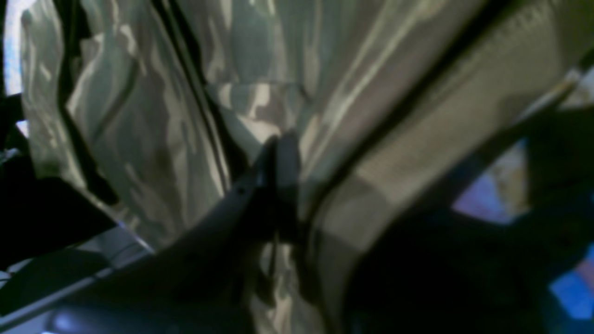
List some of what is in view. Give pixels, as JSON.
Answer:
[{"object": "T-shirt", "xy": [152, 121]}]

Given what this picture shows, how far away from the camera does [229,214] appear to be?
0.239 ft
